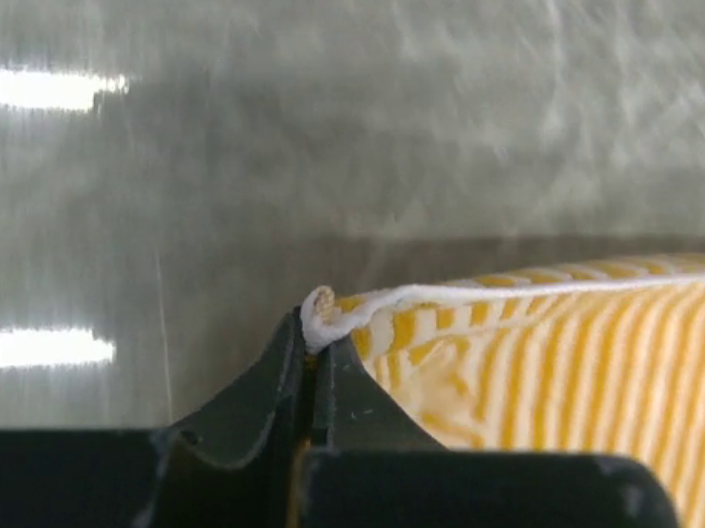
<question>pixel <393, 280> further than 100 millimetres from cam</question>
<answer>yes</answer>
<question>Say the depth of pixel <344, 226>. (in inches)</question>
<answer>9.3 inches</answer>
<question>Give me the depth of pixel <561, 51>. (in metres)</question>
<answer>0.249 metres</answer>
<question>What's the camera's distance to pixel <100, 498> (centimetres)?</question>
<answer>3.2 centimetres</answer>
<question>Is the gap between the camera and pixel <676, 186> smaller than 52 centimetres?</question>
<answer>yes</answer>
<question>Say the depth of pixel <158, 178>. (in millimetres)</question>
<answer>210 millimetres</answer>
